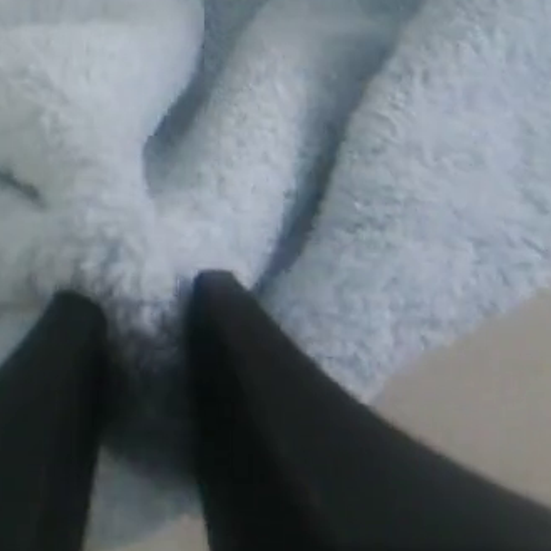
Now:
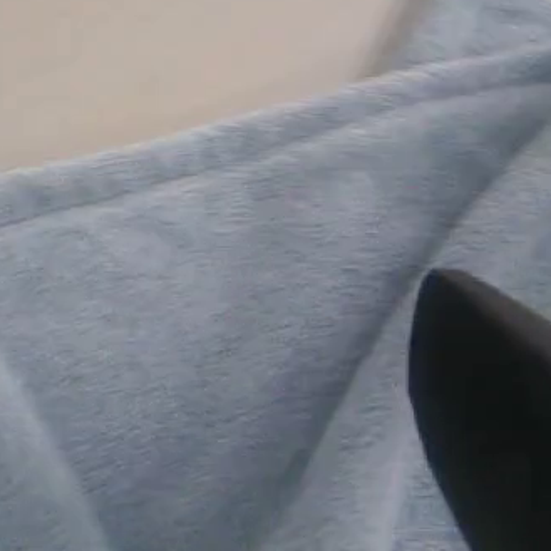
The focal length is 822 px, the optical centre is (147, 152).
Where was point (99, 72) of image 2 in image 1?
out of view
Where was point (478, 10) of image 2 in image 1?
out of view
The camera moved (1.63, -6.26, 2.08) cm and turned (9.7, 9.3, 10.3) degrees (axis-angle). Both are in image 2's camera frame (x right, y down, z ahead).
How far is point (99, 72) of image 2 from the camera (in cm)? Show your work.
Same point in image 1: out of view, so can't triangulate
Depth ≈ 31.6 cm
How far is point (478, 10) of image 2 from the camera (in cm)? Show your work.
Same point in image 1: out of view, so can't triangulate
Depth ≈ 38.1 cm
